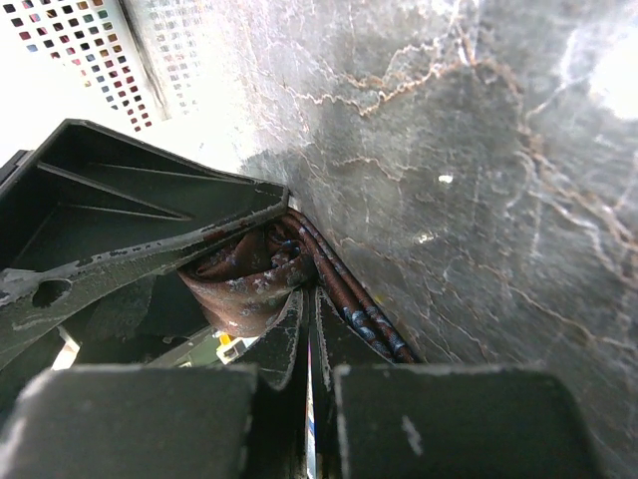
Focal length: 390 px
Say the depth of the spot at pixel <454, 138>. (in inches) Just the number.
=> 2.4
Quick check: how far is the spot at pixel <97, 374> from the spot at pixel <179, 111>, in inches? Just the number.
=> 13.2
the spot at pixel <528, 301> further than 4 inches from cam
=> no
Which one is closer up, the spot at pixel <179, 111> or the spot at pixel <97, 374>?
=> spot at pixel <97, 374>
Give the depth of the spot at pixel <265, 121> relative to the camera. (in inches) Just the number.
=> 5.5
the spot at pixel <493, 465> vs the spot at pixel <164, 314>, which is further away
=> spot at pixel <164, 314>
